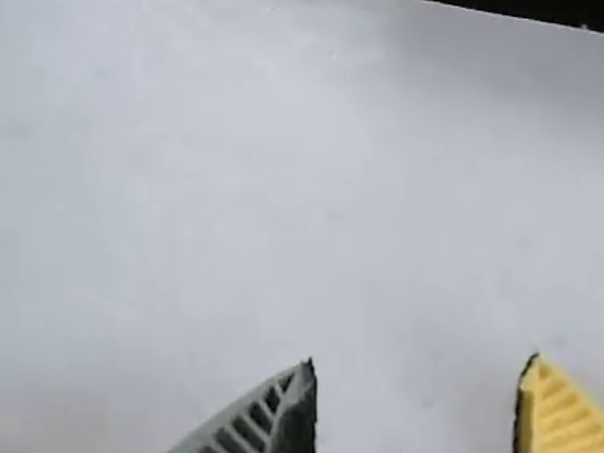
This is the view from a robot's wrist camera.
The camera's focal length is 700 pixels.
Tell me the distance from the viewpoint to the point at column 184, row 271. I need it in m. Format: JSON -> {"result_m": 0.290}
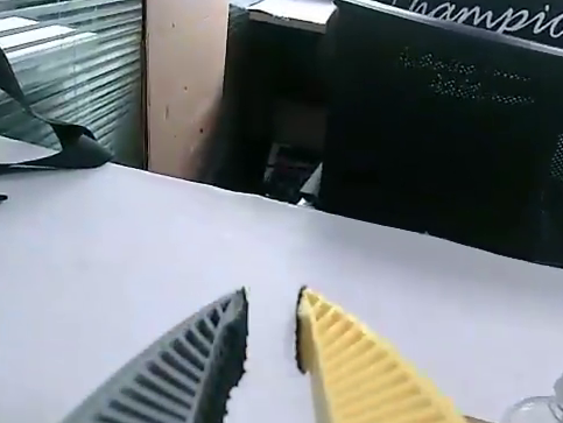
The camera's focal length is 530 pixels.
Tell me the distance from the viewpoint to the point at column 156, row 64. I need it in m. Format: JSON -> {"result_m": 1.083}
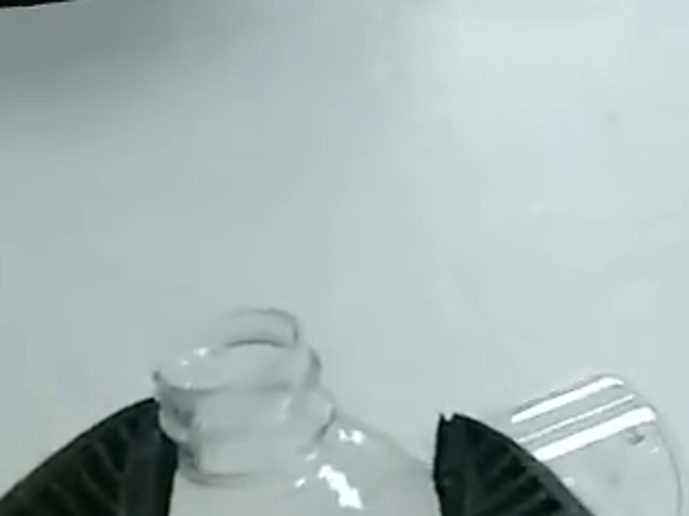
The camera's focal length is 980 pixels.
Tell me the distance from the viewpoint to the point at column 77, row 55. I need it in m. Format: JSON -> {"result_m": 0.357}
